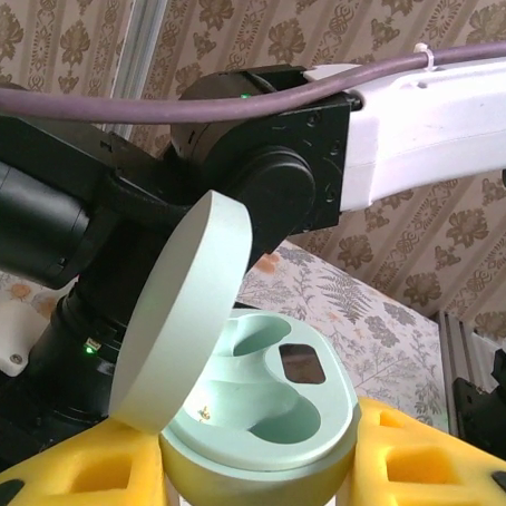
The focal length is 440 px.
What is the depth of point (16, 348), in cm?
22.2
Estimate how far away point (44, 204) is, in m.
0.167
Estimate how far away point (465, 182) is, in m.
0.717
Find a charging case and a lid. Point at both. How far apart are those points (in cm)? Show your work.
Charging case: at (245, 392), depth ≈ 8.2 cm
Lid: at (183, 309), depth ≈ 6.3 cm
Gap in the image plane ≈ 2.0 cm
Depth gap = 8.2 - 6.3 = 1.9 cm
Total distance = sqrt(gap in the image plane^2 + depth gap^2) = sqrt(2.0^2 + 1.9^2) = 2.8 cm
